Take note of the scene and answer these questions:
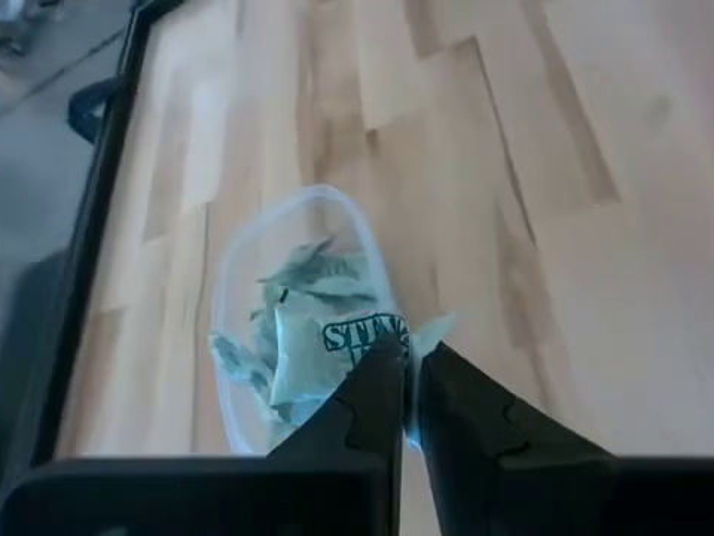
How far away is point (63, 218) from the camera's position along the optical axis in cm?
226.9

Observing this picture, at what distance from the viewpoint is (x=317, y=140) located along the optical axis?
357 mm

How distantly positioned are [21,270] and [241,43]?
233.0 centimetres

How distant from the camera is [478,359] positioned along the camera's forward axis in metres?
0.233

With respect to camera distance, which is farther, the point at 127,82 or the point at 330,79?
the point at 127,82

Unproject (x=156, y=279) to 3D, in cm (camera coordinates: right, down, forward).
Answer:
(-15.8, 0.9, 38.2)

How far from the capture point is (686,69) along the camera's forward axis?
242 millimetres

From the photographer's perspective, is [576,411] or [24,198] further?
[24,198]

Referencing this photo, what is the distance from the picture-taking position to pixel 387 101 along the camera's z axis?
13.30 inches

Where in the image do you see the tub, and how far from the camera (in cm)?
[231,283], 33.9 cm

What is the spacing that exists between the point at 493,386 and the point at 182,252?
13.48 inches

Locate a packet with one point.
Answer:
(360, 335)

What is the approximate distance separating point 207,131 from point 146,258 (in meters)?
0.125

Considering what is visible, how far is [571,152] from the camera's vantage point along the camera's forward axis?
0.254m

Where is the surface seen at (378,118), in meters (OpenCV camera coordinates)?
(0.015, -0.104, 0.336)

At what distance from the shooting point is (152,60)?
1.801 feet

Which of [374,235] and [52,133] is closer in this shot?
[374,235]

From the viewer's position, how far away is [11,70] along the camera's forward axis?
3.493 meters

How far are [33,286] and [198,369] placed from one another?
2.258 metres
